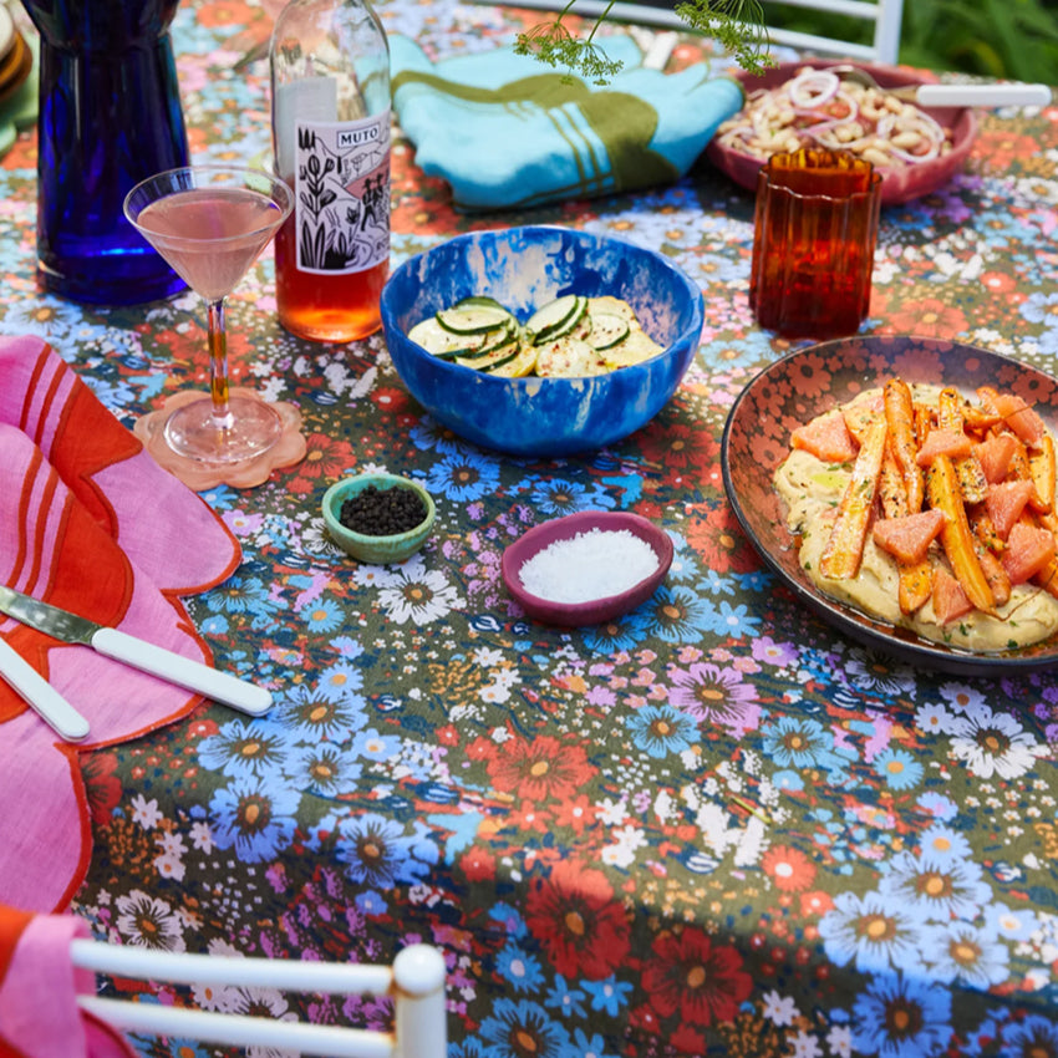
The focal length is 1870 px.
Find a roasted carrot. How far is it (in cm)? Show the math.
Location: (898, 509)
Edges: (886, 441), (917, 608)
Size in pixels = √((917 − 886)² + (608 − 441)²) = 170 px
True size ≈ 9.9 cm
Distance = focal length × true size / size in pixels = 1870 × 9.9 / 170 = 108.9 cm
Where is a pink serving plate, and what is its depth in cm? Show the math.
Location: (890, 178)
Edges: (713, 138), (972, 143)
Size in pixels = √((972 − 713)² + (143 − 138)²) = 259 px
True size ≈ 20.9 cm
Distance = focal length × true size / size in pixels = 1870 × 20.9 / 259 = 150.9 cm
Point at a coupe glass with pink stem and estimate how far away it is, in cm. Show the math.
Location: (214, 268)
Edges: (204, 166), (227, 462)
Size in pixels = √((227 − 204)² + (462 − 166)²) = 297 px
True size ≈ 19.4 cm
Distance = focal length × true size / size in pixels = 1870 × 19.4 / 297 = 122.1 cm
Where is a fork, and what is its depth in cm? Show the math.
Location: (952, 91)
Edges: (830, 71), (1049, 101)
Size in pixels = √((1049 − 830)² + (101 − 71)²) = 221 px
True size ≈ 18.2 cm
Distance = focal length × true size / size in pixels = 1870 × 18.2 / 221 = 154.0 cm
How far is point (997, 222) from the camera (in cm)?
150.7
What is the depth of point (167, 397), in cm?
127.6
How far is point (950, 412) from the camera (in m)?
1.185
